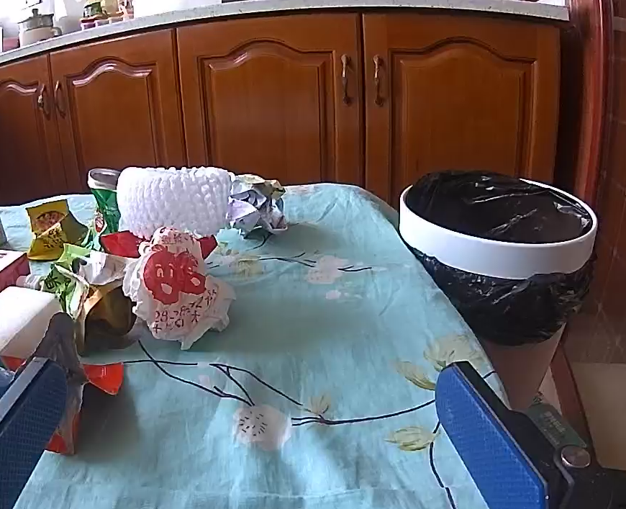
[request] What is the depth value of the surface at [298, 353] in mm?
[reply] about 254 mm
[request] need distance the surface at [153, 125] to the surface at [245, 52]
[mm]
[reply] about 327 mm
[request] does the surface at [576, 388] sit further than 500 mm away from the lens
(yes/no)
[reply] yes
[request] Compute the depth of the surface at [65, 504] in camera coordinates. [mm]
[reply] about 144 mm
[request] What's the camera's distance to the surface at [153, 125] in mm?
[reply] about 1079 mm
